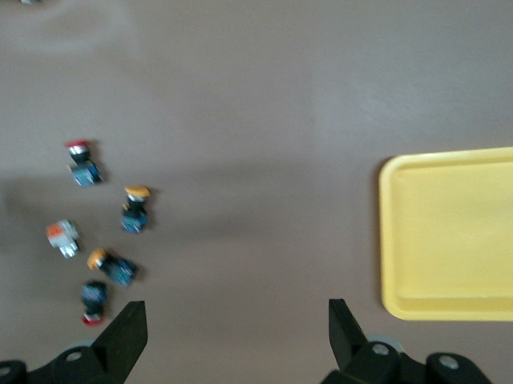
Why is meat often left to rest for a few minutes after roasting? Resting helps the meat keep its juices when it is cut.
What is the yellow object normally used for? It is normally used for holding or carrying things.
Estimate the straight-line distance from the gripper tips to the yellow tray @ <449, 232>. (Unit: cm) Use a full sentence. The Euclidean distance from the gripper fingertips to the yellow tray @ <449, 232> is 45 centimetres.
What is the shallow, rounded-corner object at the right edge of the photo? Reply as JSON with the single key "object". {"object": "tray"}
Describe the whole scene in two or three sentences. A plain grey surface is seen from above, with a yellow tray at the right and a loose group of small, multicoloured items on the left. Two black gripper fingers reach in from the bottom edge of the photo.
